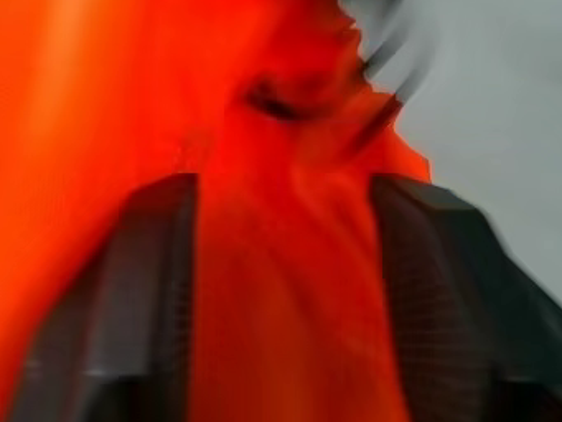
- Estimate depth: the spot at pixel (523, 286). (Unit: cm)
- approximately 7.4 centimetres
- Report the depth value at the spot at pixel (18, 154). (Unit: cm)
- approximately 8.6 centimetres
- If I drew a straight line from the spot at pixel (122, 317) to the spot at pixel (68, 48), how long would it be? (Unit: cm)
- approximately 5.0 centimetres
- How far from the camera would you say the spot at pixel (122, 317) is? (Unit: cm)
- approximately 6.5 centimetres
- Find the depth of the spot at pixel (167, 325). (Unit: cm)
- approximately 6.5 centimetres
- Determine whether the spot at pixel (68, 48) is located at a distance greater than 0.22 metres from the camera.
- nope
